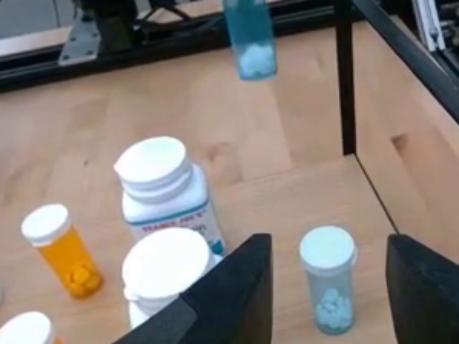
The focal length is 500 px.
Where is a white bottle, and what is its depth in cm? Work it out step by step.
Pixel: (166, 201)
Edges: (123, 215), (207, 190)
Apparent size = √((207 - 123)² + (215 - 190)²) = 88 px
Real size ≈ 4.8 cm
Distance = focal length · real size / apparent size = 500 · 4.8 / 88 = 27.3 cm
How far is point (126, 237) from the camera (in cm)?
34.9
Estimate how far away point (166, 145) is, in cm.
28.2
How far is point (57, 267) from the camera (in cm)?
29.5
